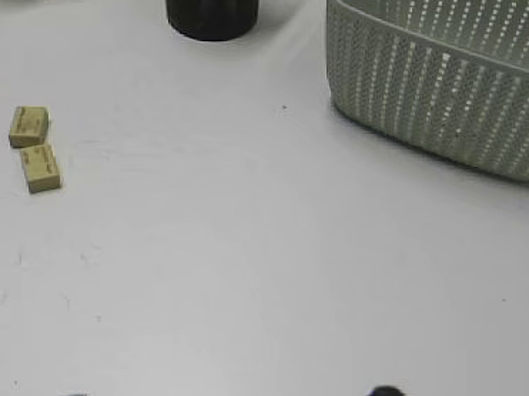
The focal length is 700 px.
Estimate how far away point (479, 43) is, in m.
0.556
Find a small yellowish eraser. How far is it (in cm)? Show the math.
Pixel: (30, 118)
Edges: (12, 127), (47, 127)
Span in the image = 47 - 12 = 35 px
Actual span: about 2.4 cm
Distance = focal length * actual span / span in the image = 700 * 2.4 / 35 = 48.0 cm
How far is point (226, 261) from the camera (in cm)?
43.3
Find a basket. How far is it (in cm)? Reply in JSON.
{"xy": [496, 76], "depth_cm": 42.0}
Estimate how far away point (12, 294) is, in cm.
41.2
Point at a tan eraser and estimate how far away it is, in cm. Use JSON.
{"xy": [40, 165], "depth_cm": 46.1}
